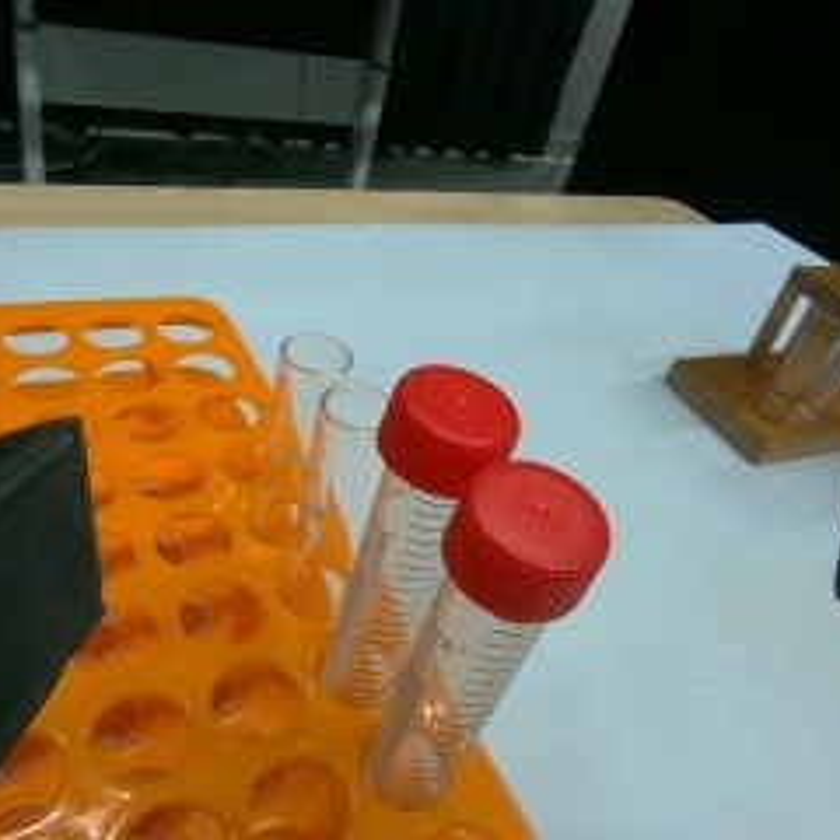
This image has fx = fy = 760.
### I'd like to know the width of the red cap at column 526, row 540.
The true width of the red cap at column 526, row 540 is 18 mm.

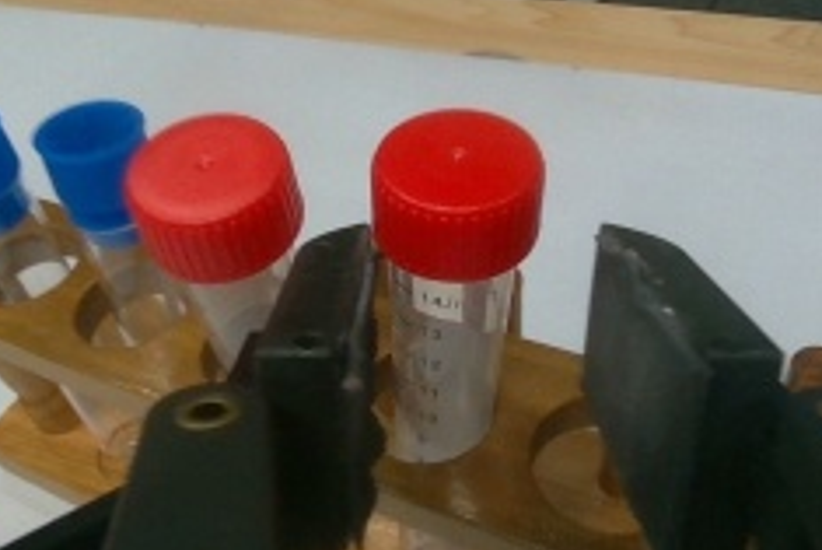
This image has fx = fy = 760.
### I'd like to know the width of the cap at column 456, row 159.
The true width of the cap at column 456, row 159 is 18 mm.

